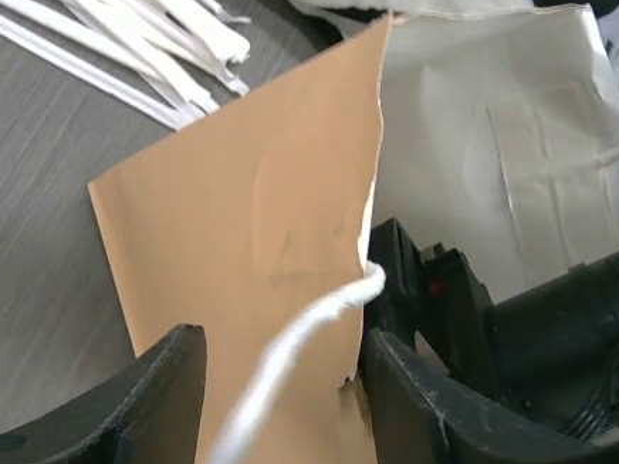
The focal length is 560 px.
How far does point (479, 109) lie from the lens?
25.7cm

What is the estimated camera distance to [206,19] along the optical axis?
15.99 inches

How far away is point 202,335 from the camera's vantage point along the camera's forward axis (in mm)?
136

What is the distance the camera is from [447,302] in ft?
0.69

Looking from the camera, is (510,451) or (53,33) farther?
(53,33)

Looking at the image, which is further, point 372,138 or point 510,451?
point 372,138

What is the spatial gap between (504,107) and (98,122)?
27.2cm

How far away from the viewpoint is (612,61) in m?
0.63

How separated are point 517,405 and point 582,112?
0.13m

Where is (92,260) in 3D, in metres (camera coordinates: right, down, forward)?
(-0.147, 0.019, 0.375)

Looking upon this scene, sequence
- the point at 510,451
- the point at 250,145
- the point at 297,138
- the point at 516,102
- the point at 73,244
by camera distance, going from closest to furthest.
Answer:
the point at 510,451
the point at 297,138
the point at 250,145
the point at 516,102
the point at 73,244

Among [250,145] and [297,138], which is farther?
[250,145]

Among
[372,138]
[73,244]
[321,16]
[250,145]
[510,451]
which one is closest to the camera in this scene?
[510,451]

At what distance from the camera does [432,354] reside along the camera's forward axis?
8.38 inches

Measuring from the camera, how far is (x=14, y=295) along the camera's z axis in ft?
1.15

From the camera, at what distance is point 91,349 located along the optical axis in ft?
1.20

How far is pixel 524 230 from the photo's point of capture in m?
0.26

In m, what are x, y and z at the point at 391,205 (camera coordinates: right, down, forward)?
(0.042, -0.014, 0.290)

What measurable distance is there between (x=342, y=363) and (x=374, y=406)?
0.099 feet

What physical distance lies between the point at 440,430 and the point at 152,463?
0.05 m

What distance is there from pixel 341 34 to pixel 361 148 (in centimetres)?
32.9

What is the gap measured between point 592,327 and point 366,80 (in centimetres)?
10.9

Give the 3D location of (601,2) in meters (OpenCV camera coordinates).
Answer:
(0.202, -0.159, 0.399)
